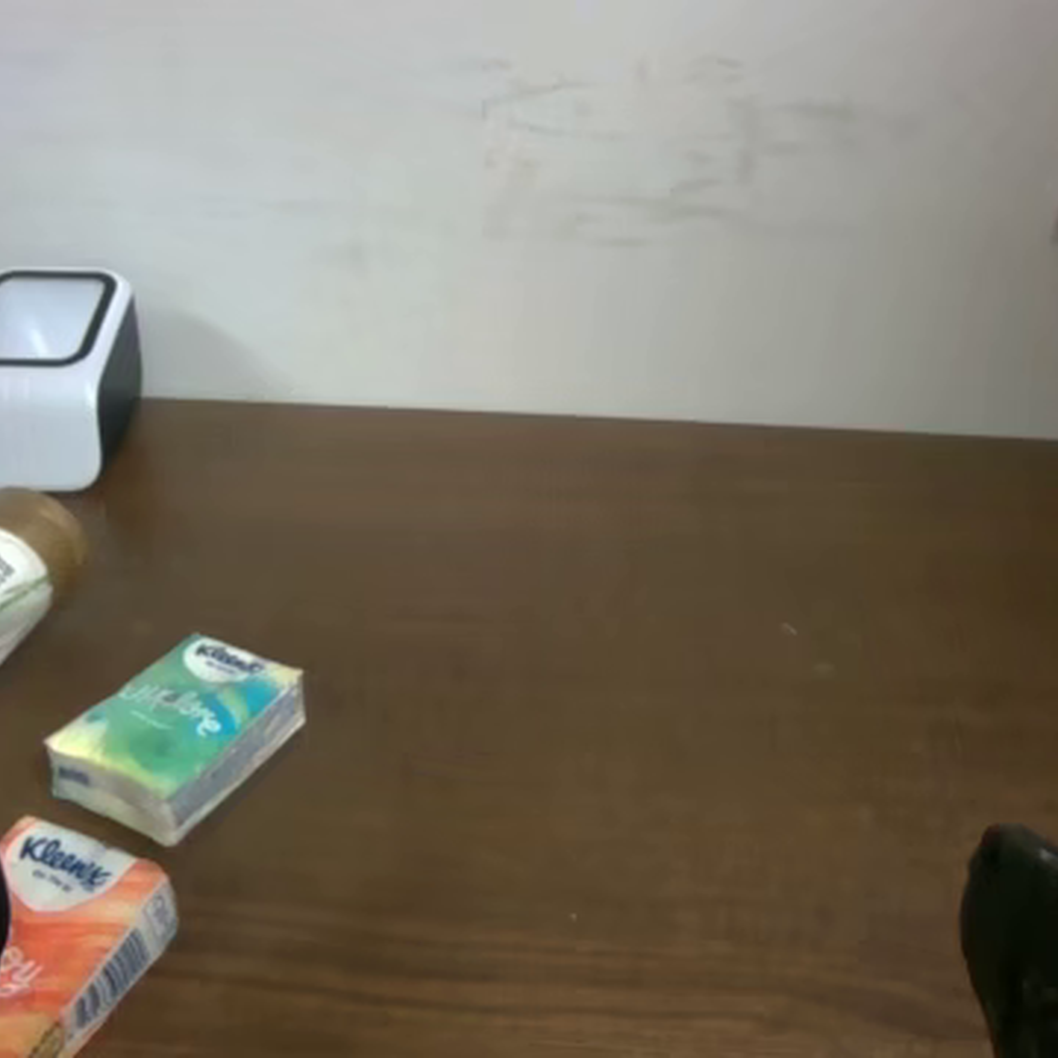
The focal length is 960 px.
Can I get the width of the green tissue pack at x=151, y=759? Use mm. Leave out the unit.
53
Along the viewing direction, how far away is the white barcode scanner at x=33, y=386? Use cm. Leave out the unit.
49
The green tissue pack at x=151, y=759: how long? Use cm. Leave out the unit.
7
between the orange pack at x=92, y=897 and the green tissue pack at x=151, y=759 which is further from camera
green tissue pack
